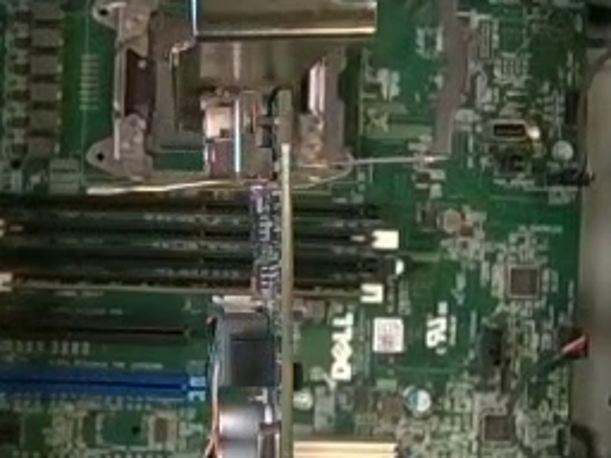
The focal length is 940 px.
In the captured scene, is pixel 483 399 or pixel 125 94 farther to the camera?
pixel 483 399

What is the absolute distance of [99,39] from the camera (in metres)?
0.36

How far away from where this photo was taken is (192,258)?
35.7cm

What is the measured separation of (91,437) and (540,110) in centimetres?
21.6

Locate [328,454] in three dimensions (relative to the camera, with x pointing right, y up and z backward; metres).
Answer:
(0.008, -0.087, -0.366)

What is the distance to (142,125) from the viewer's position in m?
0.36

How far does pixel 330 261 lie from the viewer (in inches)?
14.34

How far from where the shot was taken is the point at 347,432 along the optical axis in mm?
371

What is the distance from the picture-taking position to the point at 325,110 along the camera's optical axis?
0.36 m

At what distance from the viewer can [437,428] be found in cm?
37.7

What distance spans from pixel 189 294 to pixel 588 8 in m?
0.19

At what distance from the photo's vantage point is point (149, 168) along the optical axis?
357mm

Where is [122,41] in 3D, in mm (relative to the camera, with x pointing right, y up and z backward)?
(-69, 71, -353)

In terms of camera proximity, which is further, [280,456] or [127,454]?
[127,454]

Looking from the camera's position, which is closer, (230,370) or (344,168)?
(230,370)

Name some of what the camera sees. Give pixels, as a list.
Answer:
- gpu (278, 294)

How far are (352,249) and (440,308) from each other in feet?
0.14

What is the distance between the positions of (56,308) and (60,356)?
0.061 ft
